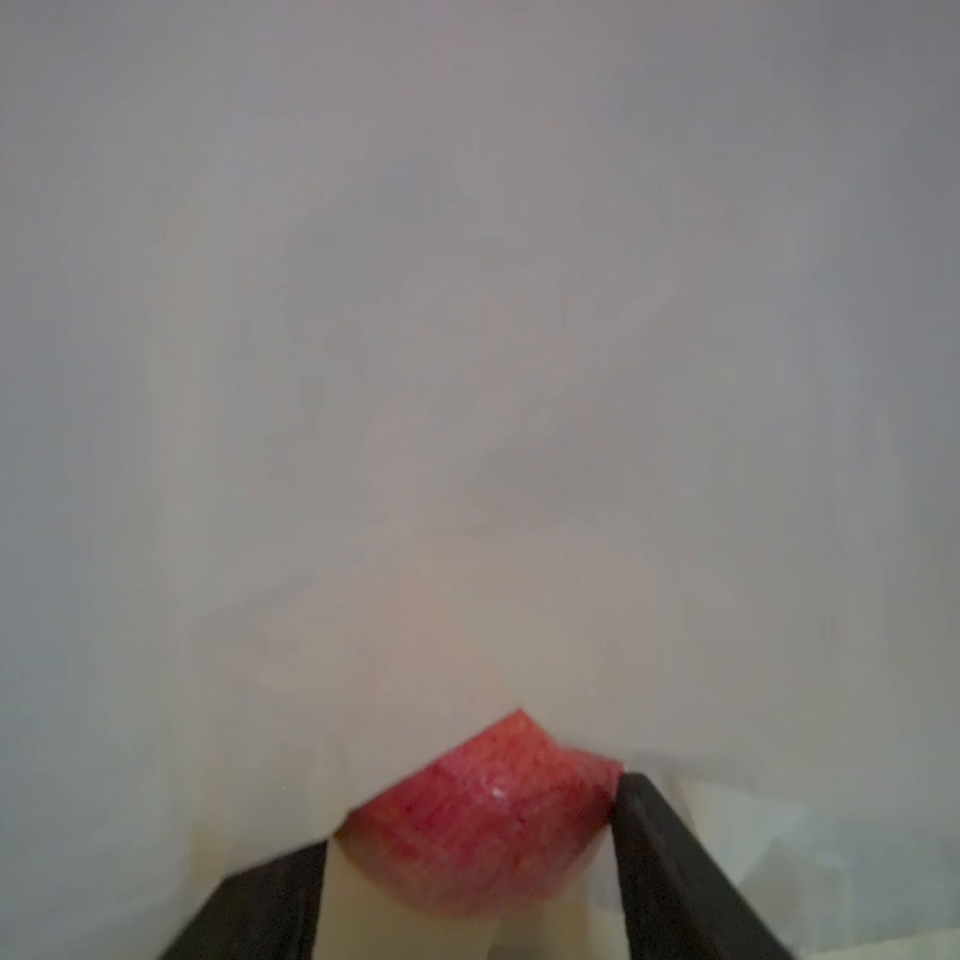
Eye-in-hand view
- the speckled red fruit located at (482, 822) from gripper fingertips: 1.0cm
